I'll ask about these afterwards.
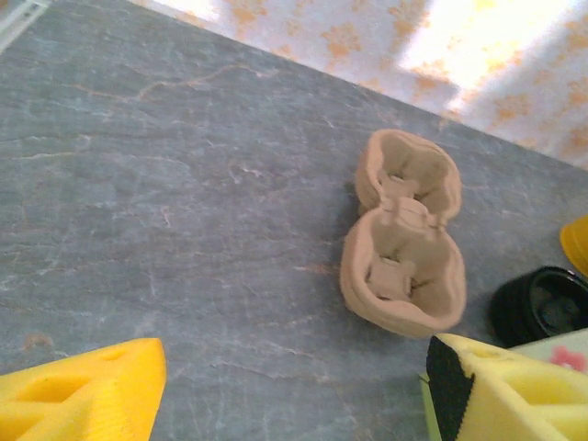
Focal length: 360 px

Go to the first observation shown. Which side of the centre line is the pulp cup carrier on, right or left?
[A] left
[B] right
B
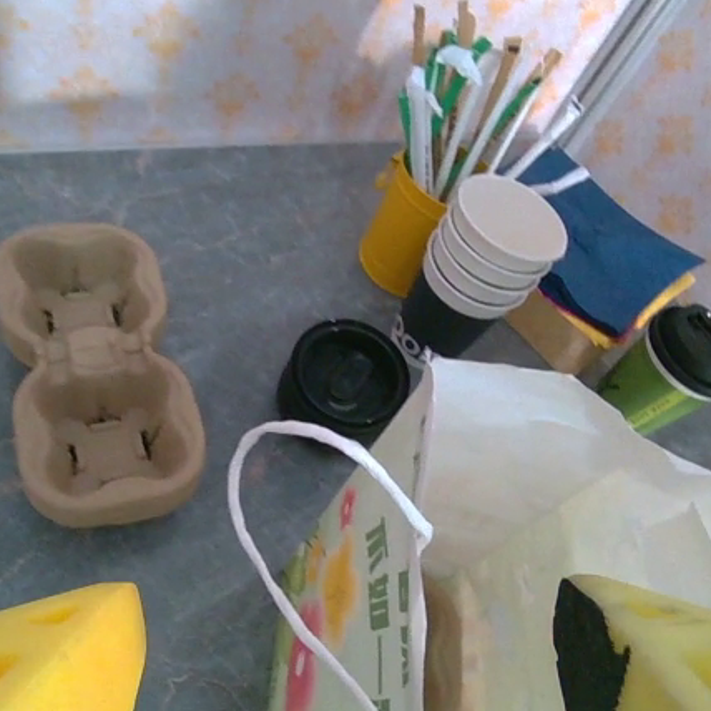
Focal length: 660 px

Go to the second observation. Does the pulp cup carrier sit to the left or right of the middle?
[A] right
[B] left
B
